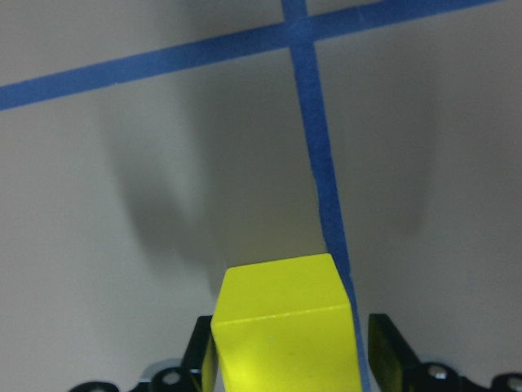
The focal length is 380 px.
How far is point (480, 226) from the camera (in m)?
0.172
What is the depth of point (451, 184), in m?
0.168
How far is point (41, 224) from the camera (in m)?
0.177
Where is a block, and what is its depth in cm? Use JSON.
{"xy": [283, 332], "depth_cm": 13.3}
